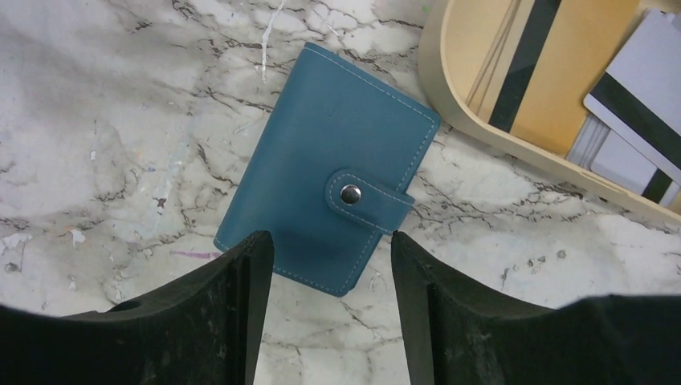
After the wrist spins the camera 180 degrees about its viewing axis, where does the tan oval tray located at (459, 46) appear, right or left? left
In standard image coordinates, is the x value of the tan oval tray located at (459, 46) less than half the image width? no
